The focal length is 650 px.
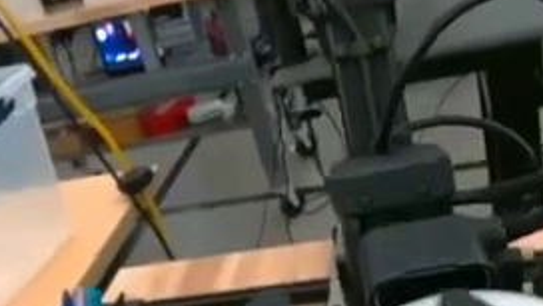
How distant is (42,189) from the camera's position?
2.971 feet

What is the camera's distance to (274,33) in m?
0.99

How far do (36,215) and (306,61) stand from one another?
0.45m

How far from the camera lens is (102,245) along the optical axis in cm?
91.1

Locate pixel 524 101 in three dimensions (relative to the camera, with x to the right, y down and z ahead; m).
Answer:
(0.383, -0.078, 0.963)

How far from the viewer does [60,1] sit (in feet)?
6.94

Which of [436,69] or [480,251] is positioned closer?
[480,251]

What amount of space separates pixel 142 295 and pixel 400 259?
556 mm

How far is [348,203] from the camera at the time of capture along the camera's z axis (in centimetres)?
35.6

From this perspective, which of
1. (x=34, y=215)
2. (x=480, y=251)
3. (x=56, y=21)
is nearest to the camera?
(x=480, y=251)

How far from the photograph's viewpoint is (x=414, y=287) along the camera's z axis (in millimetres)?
277

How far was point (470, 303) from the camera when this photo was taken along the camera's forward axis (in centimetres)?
9.3

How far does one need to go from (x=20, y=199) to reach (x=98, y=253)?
123 mm

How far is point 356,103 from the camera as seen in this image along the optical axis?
0.40 metres

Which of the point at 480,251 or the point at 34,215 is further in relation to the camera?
the point at 34,215

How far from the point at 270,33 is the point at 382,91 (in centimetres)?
62.3

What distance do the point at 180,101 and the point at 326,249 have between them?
60.56 inches

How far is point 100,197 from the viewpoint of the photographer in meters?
1.05

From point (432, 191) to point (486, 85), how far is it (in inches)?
27.04

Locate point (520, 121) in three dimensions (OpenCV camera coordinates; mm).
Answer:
(384, -49, 980)

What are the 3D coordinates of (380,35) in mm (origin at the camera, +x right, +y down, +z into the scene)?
(67, -71, 398)

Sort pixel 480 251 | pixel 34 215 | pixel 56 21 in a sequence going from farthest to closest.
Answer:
1. pixel 56 21
2. pixel 34 215
3. pixel 480 251
